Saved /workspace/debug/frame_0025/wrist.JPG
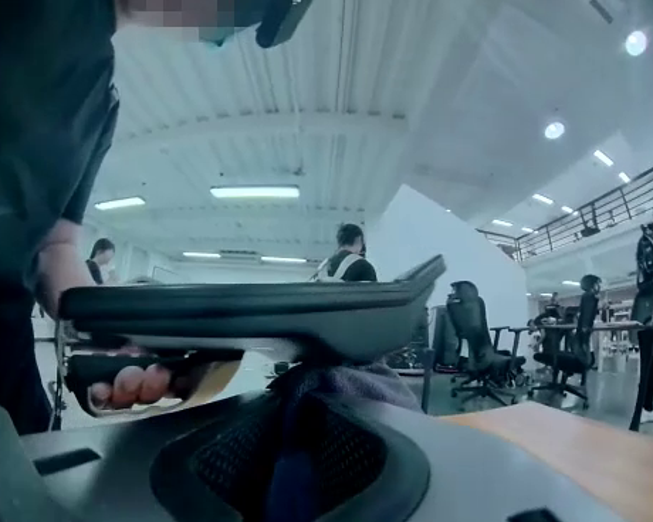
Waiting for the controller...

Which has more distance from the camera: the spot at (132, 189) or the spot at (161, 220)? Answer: My answer is the spot at (161, 220).
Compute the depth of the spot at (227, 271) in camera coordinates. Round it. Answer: Approximately 17 feet.
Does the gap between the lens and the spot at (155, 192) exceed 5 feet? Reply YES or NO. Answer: YES
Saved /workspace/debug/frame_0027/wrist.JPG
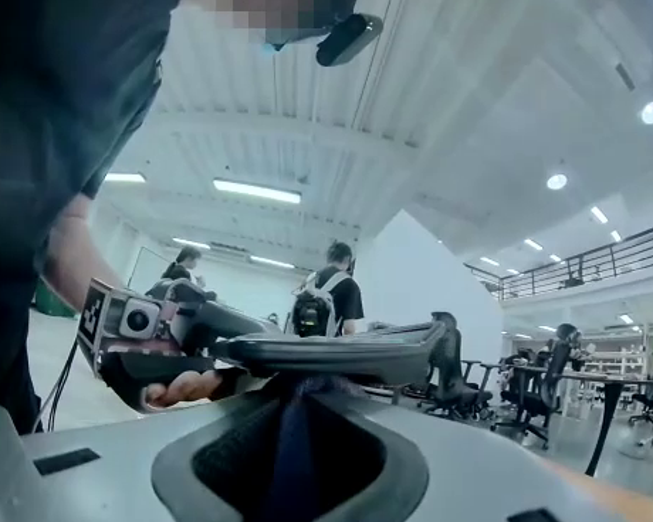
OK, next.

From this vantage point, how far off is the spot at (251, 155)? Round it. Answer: Its depth is about 8 feet.
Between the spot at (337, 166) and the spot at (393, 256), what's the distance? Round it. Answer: Just about 6 feet.
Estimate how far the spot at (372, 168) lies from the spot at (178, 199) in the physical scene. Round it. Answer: That's roughly 11 feet.
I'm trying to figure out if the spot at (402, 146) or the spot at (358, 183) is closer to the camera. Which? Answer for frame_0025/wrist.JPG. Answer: That's the spot at (402, 146).
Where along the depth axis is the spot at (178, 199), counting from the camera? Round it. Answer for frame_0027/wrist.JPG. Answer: About 11 feet from the camera.
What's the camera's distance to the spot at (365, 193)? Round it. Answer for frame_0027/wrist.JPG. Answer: About 10 feet.
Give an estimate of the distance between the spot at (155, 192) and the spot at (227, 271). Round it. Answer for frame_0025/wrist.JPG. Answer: Best guess: 9 feet.
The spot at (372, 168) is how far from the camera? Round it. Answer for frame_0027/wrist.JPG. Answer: I'd say 8 feet.
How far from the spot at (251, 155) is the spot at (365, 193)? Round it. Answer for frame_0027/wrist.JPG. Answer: It comes to 5 feet.
